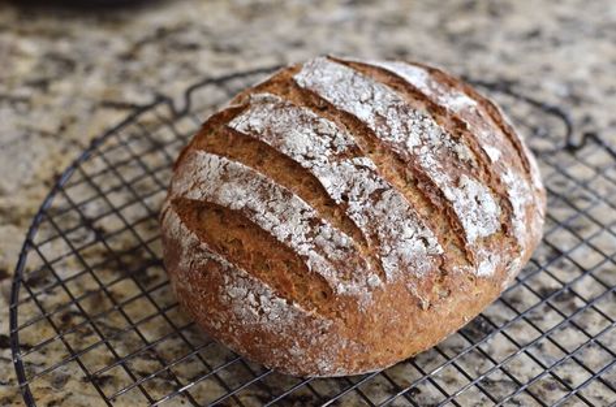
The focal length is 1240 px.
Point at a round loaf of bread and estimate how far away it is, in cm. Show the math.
Position in the image: (349, 216)
Edges: (164, 260), (534, 167)
Span in pixels = sqrt((534 - 164)^2 + (260 - 167)^2) = 382 px
Actual span: about 20.5 cm
Depth = focal length * actual span / span in pixels = 1240 * 20.5 / 382 = 66.5 cm
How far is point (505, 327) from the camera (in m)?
0.701
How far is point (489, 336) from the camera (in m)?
0.694
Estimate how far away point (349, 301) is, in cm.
64.2
